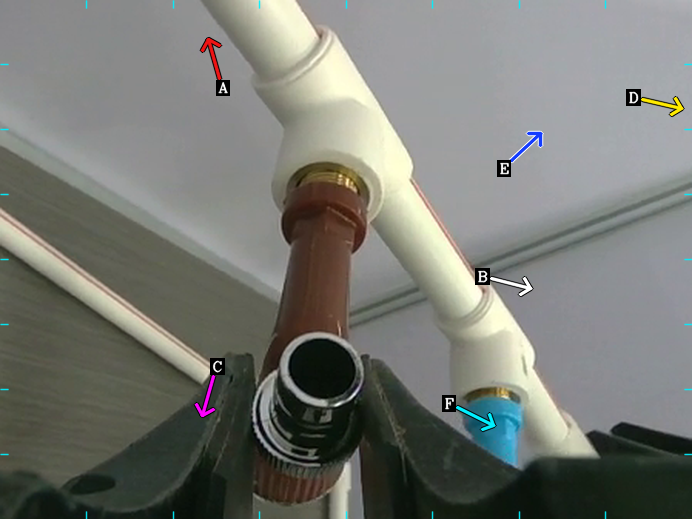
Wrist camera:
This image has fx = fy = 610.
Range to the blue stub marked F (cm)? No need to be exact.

28 cm.

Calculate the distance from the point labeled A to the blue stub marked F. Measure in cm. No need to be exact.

Estimated: 44 cm.

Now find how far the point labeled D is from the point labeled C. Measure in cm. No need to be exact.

That's roughly 79 cm.

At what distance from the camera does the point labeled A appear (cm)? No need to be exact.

The point labeled A sits about 56 cm away.

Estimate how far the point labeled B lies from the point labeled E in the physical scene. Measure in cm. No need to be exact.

About 28 cm, straight-line.

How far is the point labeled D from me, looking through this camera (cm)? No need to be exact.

It's about 74 cm away.

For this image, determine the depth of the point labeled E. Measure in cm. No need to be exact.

74 cm.

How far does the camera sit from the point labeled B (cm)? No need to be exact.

93 cm or so.

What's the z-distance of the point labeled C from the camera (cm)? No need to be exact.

Depth: 10 cm.

